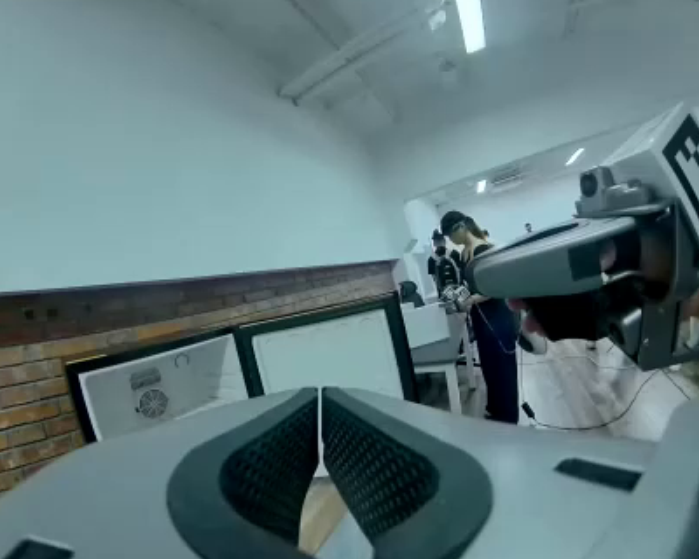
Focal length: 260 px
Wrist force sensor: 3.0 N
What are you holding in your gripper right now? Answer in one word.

Nothing

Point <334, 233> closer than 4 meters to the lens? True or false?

true

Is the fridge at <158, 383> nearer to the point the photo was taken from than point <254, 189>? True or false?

true

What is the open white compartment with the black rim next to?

It is next to a brick wall.

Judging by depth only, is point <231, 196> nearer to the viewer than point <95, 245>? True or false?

false

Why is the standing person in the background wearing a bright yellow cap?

The cap is black, not yellow.

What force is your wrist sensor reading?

My wrist force sensor reads 3.0 N.

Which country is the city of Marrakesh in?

Morocco

